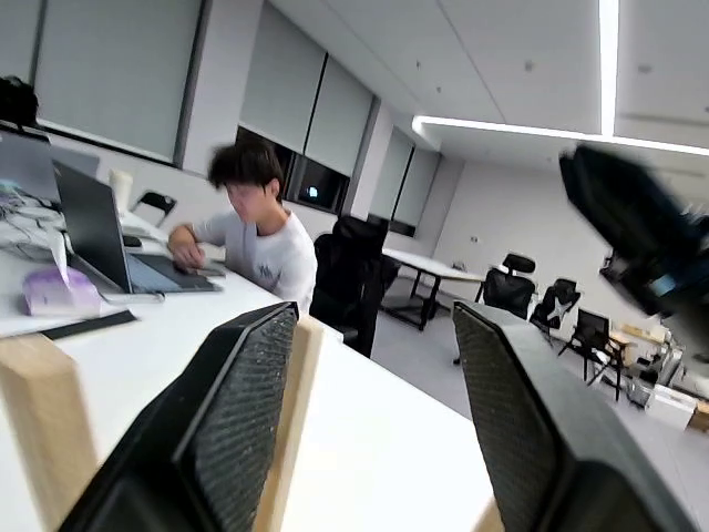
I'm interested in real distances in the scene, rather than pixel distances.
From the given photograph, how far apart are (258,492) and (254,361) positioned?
0.094 ft

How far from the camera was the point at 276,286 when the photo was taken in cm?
109.1

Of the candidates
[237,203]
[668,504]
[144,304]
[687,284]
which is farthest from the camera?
[237,203]

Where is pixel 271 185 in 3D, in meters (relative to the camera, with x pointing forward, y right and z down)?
(1.012, -0.278, -0.307)

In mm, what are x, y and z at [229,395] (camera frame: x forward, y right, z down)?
(62, -25, 20)

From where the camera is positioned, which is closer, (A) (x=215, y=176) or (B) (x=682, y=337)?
(B) (x=682, y=337)

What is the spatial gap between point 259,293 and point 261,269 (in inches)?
3.46

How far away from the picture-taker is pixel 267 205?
1034mm

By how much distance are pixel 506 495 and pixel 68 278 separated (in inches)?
30.18

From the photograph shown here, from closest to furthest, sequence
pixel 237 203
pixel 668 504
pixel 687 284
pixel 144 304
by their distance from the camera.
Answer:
1. pixel 668 504
2. pixel 687 284
3. pixel 144 304
4. pixel 237 203

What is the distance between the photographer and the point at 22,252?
31.24 inches

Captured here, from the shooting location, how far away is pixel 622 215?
0.666 feet

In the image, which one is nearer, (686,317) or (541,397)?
(541,397)

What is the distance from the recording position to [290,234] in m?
1.092

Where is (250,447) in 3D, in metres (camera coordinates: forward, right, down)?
(0.069, -0.023, 0.033)

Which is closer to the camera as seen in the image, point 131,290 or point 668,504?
point 668,504

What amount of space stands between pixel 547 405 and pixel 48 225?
4.511 feet

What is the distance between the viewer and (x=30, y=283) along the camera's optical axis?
0.563m

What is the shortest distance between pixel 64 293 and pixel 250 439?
718mm

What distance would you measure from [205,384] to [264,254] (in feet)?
3.529

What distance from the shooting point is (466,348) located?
0.284 feet

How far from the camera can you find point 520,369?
61 mm

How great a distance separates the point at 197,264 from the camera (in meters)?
1.046
